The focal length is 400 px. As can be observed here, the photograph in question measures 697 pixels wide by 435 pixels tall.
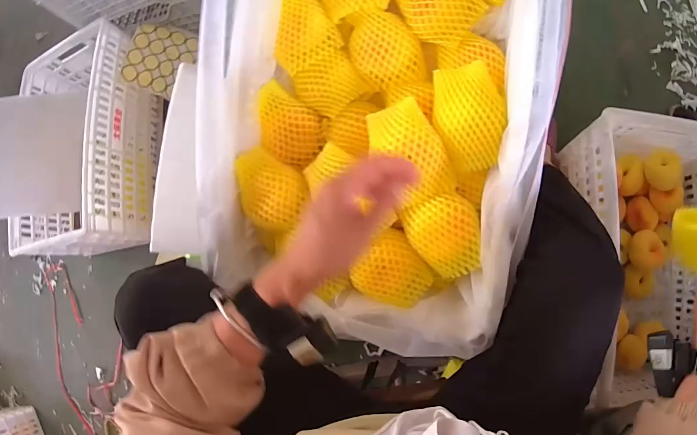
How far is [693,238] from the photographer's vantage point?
313 mm

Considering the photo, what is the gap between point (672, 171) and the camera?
548mm

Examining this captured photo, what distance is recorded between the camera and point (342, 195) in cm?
29.0

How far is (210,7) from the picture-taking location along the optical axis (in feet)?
1.256

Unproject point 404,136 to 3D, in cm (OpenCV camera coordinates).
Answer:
(5.8, -8.6, 41.6)

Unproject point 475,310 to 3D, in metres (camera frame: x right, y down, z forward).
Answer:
(0.140, 0.103, 0.421)

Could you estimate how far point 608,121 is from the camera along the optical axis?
459 millimetres

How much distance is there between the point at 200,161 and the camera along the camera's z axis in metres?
0.444

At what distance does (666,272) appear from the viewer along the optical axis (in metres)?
0.581

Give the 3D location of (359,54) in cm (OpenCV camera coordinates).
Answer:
(1.0, -19.5, 45.3)

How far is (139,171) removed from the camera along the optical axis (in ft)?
2.564

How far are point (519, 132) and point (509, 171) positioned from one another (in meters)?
0.042

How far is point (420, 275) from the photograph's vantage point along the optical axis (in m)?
0.458

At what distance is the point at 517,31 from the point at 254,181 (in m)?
0.345
